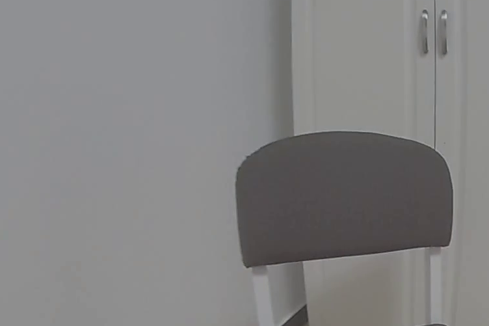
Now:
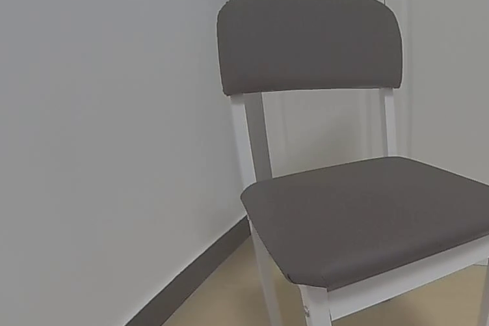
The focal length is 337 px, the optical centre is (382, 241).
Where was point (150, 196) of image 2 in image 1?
[175, 322]
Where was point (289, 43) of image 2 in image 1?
[320, 208]
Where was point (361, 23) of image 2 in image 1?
[406, 176]
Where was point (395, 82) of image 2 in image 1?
[443, 242]
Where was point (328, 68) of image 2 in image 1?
[366, 235]
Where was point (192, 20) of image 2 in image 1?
[231, 132]
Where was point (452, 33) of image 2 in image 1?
out of view
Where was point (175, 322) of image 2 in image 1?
out of view
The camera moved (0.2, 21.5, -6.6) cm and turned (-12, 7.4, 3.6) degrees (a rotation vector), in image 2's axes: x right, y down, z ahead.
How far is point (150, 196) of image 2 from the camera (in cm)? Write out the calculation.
Same point in image 1: (175, 322)
Lens distortion: too large to triangulate
Estimated depth ≈ 82.2 cm
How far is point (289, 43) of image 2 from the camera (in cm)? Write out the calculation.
Same point in image 1: (320, 208)
Lens distortion: too large to triangulate
Estimated depth ≈ 55.5 cm
